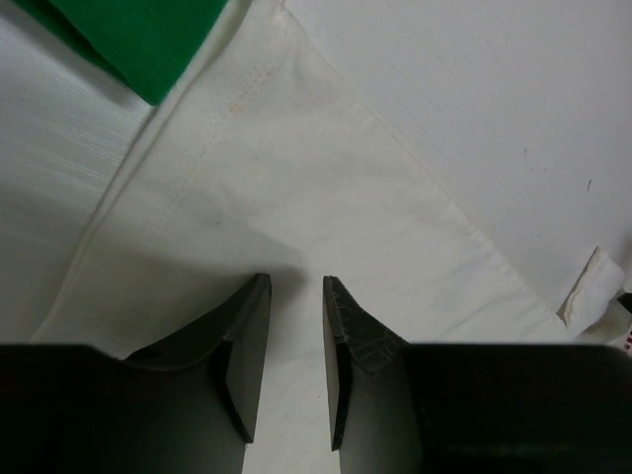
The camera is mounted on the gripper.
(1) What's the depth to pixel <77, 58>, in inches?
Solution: 3.8 inches
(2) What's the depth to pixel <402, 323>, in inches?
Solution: 8.6 inches
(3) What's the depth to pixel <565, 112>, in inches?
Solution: 9.8 inches
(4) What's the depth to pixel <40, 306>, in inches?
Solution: 4.3 inches
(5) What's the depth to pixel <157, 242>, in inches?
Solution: 4.8 inches
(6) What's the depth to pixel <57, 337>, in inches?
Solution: 4.5 inches
